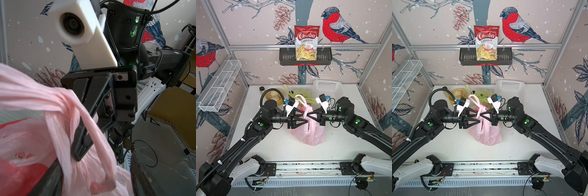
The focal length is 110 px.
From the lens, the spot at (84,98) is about 12 centimetres away.
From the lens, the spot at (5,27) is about 62 centimetres away.
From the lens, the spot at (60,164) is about 8 centimetres away.
